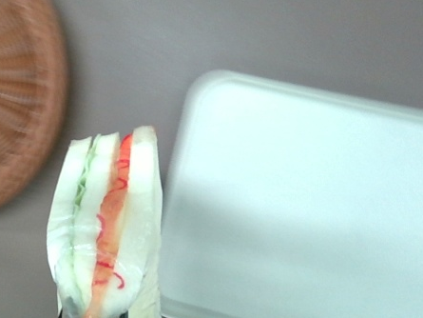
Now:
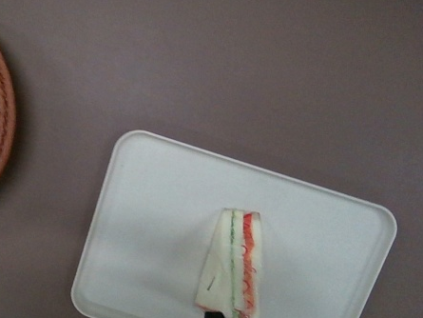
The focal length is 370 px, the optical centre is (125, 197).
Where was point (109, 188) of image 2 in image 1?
[187, 154]
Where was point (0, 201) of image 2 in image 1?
[51, 181]
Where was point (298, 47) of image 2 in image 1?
out of view
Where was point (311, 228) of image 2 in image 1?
out of view
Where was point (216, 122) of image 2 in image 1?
[327, 54]
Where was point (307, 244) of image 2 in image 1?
out of view
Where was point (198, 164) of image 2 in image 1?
[303, 113]
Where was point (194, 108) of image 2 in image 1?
[296, 38]
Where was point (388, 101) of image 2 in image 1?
out of view
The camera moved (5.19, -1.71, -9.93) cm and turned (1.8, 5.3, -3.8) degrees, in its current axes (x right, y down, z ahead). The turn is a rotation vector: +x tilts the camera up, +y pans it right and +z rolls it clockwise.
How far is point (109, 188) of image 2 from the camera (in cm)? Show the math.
Match in image 1: (187, 154)
Lens distortion: small
Corrected for the turn = (187, 154) rotated by (-1.8, -5.3, 3.8) degrees = (154, 169)
Disparity in x = 154 − 109 = 45 px
Pixels from centre = 154 − 125 = 29 px
Depth = (focal length × move right − pixels from centre × move ahead) ÷ disparity = (370 × 5.19 − 29 × (-9.93)) ÷ 45 = (1920.3 − (-287.97)) ÷ 45 = 2208.27 ÷ 45 = 49.1 cm
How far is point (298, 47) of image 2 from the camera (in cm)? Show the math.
Match in image 1: out of view, so can't triangulate
Depth ≈ 45.0 cm
